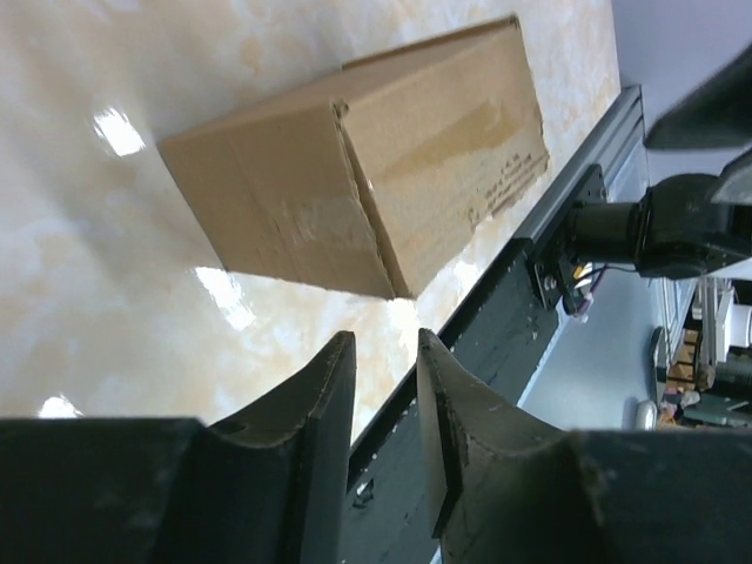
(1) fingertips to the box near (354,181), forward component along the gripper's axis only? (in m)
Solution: 0.020m
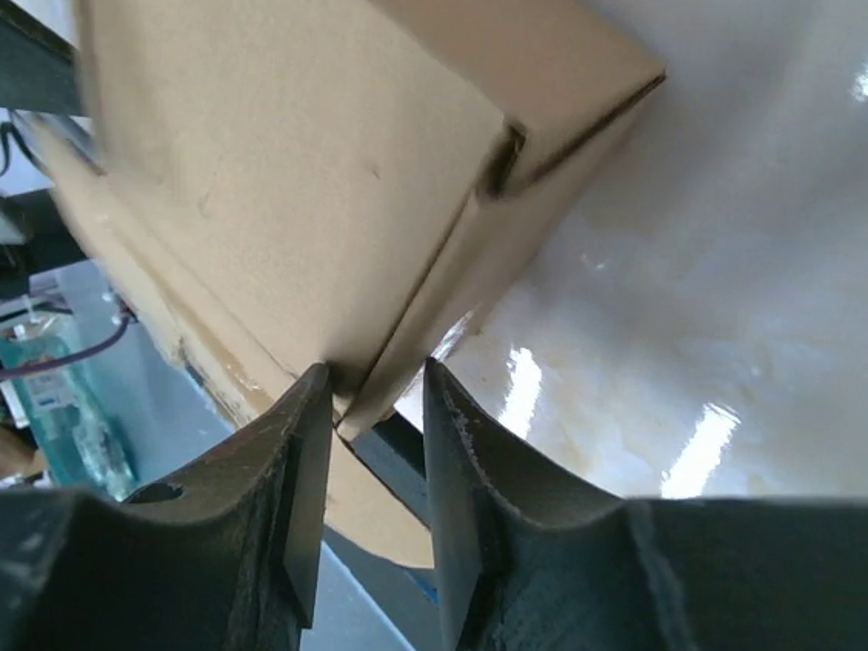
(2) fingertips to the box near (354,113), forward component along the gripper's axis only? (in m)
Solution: 0.007m
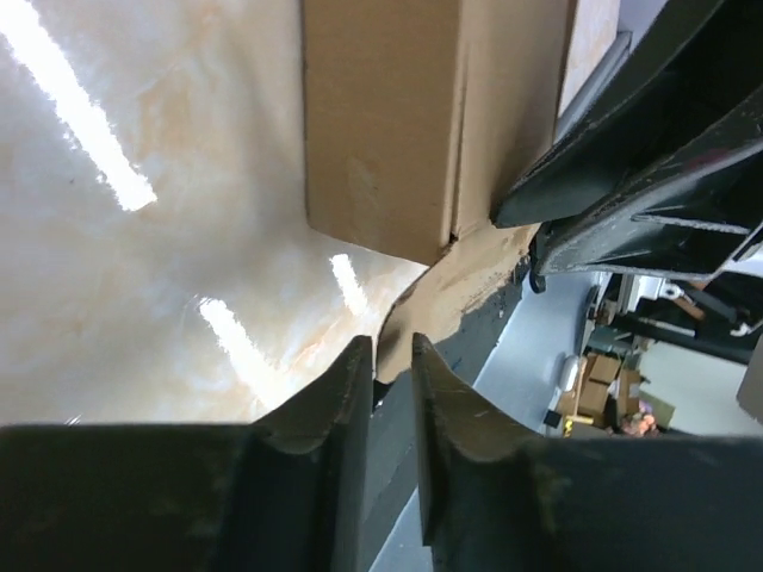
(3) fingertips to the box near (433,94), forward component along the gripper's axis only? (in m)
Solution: 0.052m
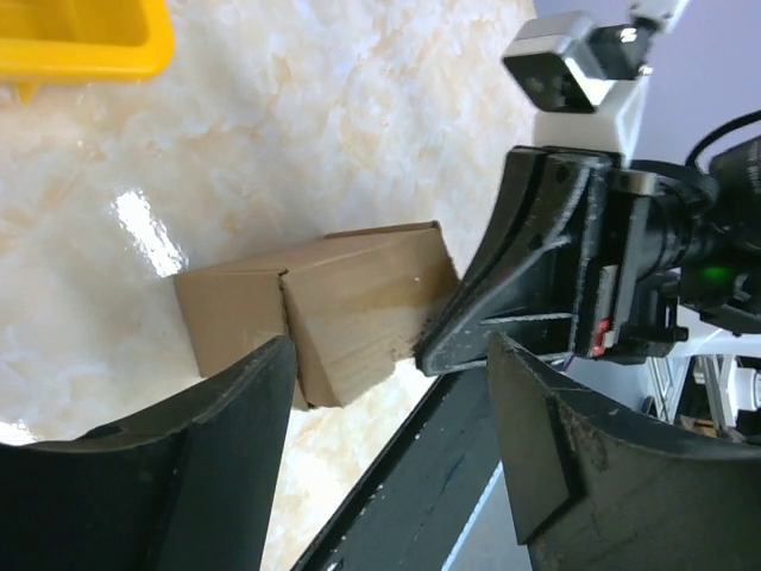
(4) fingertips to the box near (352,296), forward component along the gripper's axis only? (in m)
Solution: 0.047m
